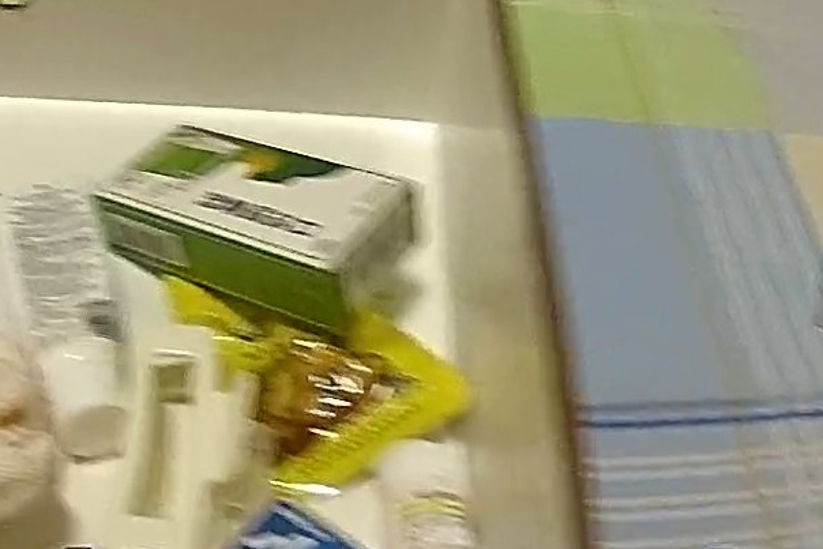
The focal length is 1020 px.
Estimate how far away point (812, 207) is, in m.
0.480
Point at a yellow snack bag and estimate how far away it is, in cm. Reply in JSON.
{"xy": [353, 394], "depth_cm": 35.1}
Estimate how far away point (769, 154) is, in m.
0.501
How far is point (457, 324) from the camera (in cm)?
38.2
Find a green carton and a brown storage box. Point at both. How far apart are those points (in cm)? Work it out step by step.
Green carton: at (255, 226), depth ≈ 34.9 cm
Brown storage box: at (538, 217), depth ≈ 28.1 cm
Difference in the image plane ≈ 8.9 cm
Depth difference = 34.9 − 28.1 = 6.8 cm
Distance = √(difference in the image plane² + depth difference²) = √(8.9² + 6.8²) = 11.2 cm
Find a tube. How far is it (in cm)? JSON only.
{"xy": [60, 285], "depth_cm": 36.8}
